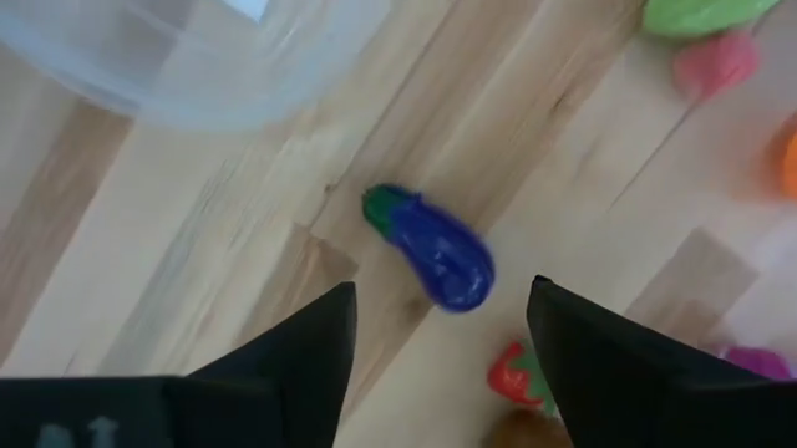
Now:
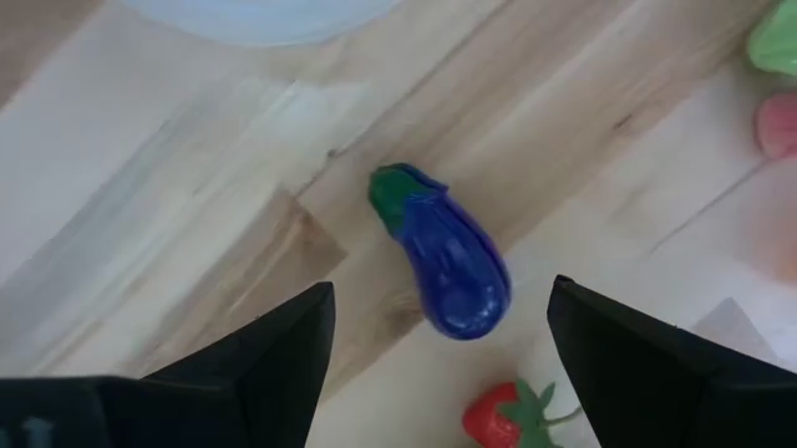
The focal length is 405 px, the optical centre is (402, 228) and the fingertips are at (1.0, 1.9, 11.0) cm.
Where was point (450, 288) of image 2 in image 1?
[446, 274]
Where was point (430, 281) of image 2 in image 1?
[427, 272]
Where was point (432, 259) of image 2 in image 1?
[424, 255]
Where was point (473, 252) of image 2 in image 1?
[455, 242]
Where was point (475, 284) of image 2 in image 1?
[463, 268]
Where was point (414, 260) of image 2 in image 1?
[410, 259]
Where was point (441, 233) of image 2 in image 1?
[426, 232]
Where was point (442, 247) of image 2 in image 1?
[430, 243]
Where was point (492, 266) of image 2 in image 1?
[474, 251]
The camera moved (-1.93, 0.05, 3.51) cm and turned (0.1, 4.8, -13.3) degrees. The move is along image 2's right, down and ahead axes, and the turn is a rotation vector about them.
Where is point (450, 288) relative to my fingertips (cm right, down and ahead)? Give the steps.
In image 1: (446, 274)
Lens distortion: small
Without the rotation = (446, 274) rotated by (-0.1, -4.8, 13.3) degrees = (400, 279)
Shift in x = 400 - 450 = -50 px
Pixels from centre = 400 - 402 = -2 px
Depth = (focal length · move right - pixels from centre · move ahead) / shift = (405 · (-1.93) - (-2) · 3.51) / (-50) = (-781.65 - (-7.02)) / (-50) = -774.63 / (-50) = 15.5 cm
Right of the camera = (x - centre x) · depth / focal length = (450 - 402) · 15.5 / 405 = 1.8 cm
Down from the camera = (y - centre y) · depth / focal length = (288 - 228) · 15.5 / 405 = 2.3 cm
Offset = (right, down, depth) - fingertips = (1.8, 2.3, 15.5) - (1.0, 1.9, 11.0) = (0.8, 0.4, 4.5) cm
Between the fingers? no
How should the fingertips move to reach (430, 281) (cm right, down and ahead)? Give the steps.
In image 1: (427, 272)
Lens distortion: small
Without the rotation = (427, 272) rotated by (-0.1, -4.8, 13.3) degrees = (382, 273)
Shift in x = 382 - 430 = -48 px
Pixels from centre = 382 - 402 = -20 px
Depth = (focal length · move right - pixels from centre · move ahead) / shift = (405 · (-1.93) - (-20) · 3.51) / (-48) = (-781.65 - (-70.2)) / (-48) = -711.45 / (-48) = 14.8 cm
Right of the camera = (x - centre x) · depth / focal length = (430 - 402) · 14.8 / 405 = 1.0 cm
Down from the camera = (y - centre y) · depth / focal length = (281 - 228) · 14.8 / 405 = 1.9 cm
Offset = (right, down, depth) - fingertips = (1.0, 1.9, 14.8) - (1.0, 1.9, 11.0) = (0.0, 0.0, 3.8) cm
Between the fingers? no
